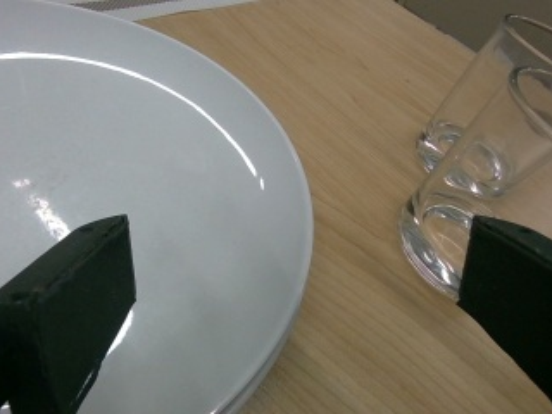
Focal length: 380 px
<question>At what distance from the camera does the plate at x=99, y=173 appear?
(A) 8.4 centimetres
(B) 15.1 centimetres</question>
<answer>(B) 15.1 centimetres</answer>
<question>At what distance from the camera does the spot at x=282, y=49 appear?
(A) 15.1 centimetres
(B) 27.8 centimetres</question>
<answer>(B) 27.8 centimetres</answer>
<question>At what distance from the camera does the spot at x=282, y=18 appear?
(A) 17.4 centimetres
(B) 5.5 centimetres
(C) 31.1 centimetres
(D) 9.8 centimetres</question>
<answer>(C) 31.1 centimetres</answer>
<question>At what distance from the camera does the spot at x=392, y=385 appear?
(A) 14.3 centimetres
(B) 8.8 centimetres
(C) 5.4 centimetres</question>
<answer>(A) 14.3 centimetres</answer>
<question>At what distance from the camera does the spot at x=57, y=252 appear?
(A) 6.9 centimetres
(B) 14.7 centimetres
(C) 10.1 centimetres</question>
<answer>(A) 6.9 centimetres</answer>
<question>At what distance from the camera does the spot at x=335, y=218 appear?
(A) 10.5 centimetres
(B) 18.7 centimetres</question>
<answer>(B) 18.7 centimetres</answer>
